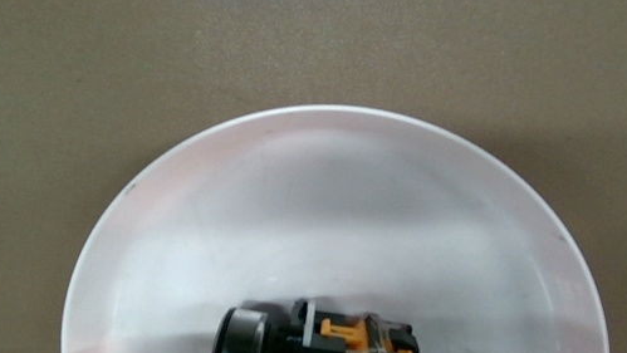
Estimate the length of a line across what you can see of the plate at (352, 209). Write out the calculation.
Actual size ≈ 17.6 cm
Edge pixels: (65, 308), (601, 308)
Apparent size = 601 - 65 = 536 px
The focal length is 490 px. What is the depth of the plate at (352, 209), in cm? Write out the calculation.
Depth = focal length * actual size / apparent size = 490 * 17.6 / 536 = 16.1 cm
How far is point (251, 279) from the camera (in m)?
0.178
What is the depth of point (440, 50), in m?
0.159
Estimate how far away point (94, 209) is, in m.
0.180
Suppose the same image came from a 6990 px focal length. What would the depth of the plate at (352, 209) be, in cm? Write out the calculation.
Depth = focal length * actual size / apparent size = 6990 * 17.6 / 536 = 229.5 cm
